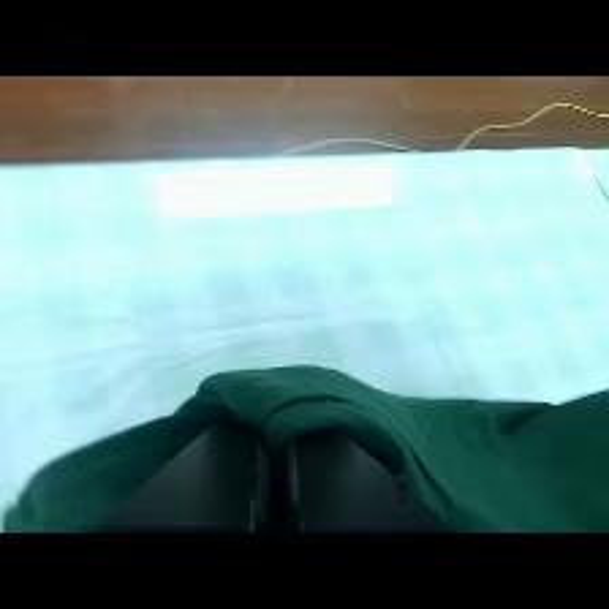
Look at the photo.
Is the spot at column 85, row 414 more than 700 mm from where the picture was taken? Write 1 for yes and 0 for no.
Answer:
0
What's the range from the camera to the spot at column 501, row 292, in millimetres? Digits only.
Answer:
778
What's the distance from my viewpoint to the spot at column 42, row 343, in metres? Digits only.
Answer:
0.550
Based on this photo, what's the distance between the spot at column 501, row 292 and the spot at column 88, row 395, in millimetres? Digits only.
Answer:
492
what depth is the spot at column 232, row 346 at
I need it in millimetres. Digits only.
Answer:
615
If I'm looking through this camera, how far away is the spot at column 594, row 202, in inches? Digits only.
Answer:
36.5
